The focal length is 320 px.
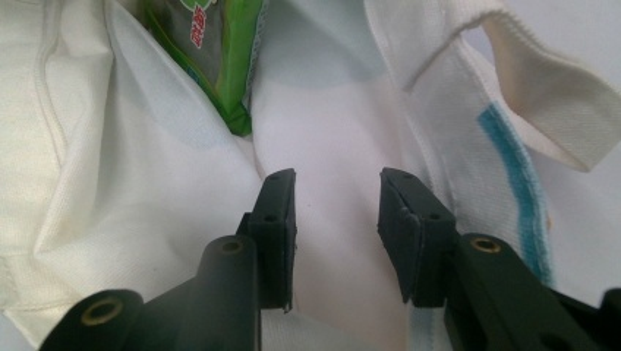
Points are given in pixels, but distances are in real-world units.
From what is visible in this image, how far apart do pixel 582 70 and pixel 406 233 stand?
63 mm

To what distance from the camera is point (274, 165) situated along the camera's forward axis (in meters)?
0.147

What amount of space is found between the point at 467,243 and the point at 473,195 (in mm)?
17

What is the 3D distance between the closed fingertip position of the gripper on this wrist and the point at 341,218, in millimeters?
24

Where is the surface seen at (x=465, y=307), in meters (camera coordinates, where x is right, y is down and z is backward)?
(0.031, 0.027, -0.063)

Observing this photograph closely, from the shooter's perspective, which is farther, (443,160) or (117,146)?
(117,146)

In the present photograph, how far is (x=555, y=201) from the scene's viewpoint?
0.157 m

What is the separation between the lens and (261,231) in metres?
0.073

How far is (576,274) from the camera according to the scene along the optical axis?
0.146 meters

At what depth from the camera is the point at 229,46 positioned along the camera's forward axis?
0.145 metres

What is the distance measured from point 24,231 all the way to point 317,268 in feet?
0.358

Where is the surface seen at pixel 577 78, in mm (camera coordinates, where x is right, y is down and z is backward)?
(74, -27, -87)

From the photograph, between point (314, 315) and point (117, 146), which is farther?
point (117, 146)

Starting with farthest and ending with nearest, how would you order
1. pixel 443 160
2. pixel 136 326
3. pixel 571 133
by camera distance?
pixel 571 133 > pixel 443 160 > pixel 136 326

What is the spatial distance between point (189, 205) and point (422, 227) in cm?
10.5

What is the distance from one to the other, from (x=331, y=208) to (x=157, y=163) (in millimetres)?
85

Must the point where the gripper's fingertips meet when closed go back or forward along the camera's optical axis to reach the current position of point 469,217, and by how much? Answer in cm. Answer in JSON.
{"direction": "back", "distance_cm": 3.0}

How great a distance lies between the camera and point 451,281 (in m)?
0.069

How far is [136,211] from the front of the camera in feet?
0.394

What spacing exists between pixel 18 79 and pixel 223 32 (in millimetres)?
101

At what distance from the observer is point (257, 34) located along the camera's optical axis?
0.478 feet

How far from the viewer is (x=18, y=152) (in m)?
0.134

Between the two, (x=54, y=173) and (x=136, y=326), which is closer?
(x=136, y=326)

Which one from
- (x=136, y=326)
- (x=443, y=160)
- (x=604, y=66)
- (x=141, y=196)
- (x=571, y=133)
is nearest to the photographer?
(x=136, y=326)

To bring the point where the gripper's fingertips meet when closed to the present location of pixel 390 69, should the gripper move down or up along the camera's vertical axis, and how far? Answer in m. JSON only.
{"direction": "up", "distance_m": 0.037}

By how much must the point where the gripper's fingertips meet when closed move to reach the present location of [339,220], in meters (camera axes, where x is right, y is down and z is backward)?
(0.003, 0.012, -0.020)

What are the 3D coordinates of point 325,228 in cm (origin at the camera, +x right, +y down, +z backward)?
(0.7, 2.2, -13.2)
